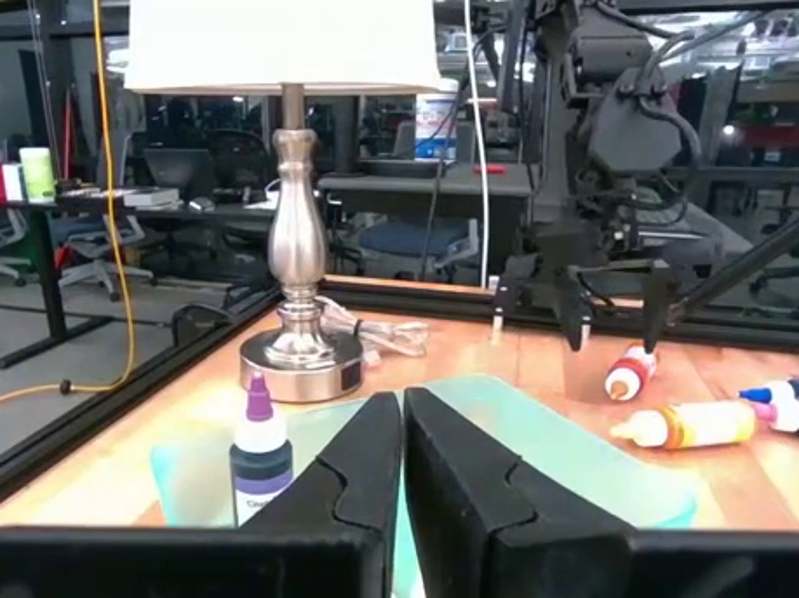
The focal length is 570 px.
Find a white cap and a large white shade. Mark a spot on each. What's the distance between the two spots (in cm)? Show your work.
White cap: pixel (646, 426), depth ≈ 44.1 cm
Large white shade: pixel (213, 46), depth ≈ 47.2 cm
Offset across the image ≈ 47.0 cm
Depth offset = 47.2 − 44.1 = 3.1 cm
Total distance = √(offset across the image² + depth offset²) = √(47.0² + 3.1²) = 47.1 cm
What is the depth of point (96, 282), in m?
3.20
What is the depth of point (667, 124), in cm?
41.2
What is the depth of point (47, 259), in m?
2.31
